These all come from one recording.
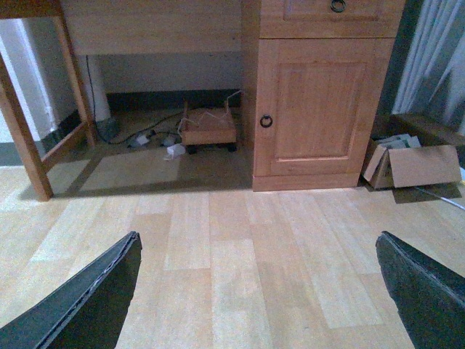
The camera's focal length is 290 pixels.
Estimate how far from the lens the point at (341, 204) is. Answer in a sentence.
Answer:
I'd say 40 inches.
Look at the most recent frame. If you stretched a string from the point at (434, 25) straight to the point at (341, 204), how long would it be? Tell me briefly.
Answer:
Roughly 32 inches in a straight line.
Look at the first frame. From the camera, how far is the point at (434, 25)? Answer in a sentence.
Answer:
It's about 45 inches away.
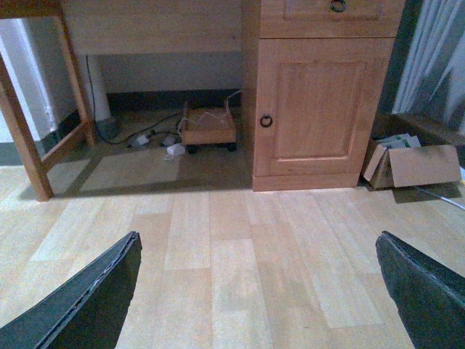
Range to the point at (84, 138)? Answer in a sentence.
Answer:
That's 57 inches.
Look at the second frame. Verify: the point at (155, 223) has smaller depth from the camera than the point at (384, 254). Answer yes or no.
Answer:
no
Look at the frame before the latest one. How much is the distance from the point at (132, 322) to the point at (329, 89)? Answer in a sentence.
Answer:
It comes to 34 inches.
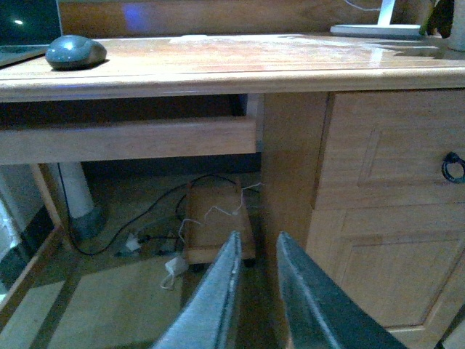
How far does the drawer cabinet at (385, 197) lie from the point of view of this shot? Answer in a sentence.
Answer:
It's roughly 19 inches from the lens.
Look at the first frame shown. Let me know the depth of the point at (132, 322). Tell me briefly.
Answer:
Maybe 25 inches.
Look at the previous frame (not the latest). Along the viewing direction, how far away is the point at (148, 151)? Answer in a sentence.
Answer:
That's 55 inches.
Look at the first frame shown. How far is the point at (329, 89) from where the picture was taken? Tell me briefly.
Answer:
Roughly 36 inches.
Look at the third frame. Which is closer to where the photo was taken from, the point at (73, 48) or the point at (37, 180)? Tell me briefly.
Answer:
The point at (73, 48).
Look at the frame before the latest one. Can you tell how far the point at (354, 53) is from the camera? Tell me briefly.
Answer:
Roughly 34 inches from the viewpoint.
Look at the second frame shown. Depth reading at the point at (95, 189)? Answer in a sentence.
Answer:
I'd estimate 44 inches.
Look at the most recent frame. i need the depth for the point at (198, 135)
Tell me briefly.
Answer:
Roughly 14 inches.
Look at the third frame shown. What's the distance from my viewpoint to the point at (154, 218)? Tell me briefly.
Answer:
Somewhere near 49 inches.
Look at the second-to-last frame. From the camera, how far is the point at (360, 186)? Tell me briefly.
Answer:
Roughly 43 inches from the viewpoint.
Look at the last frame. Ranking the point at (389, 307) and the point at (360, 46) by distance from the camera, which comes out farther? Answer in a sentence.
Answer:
It's the point at (389, 307).
